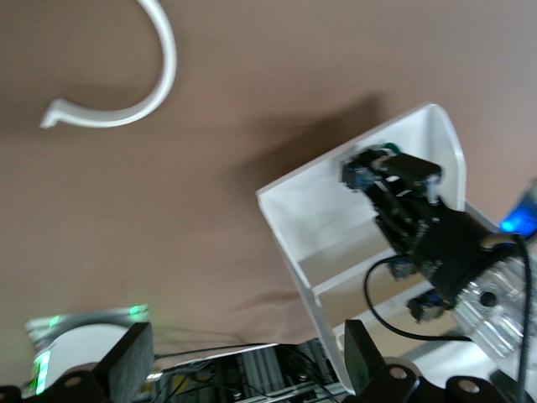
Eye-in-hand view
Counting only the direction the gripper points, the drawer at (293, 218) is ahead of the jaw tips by 308 mm.
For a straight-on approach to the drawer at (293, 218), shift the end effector 42 mm to the right and 16 mm up.
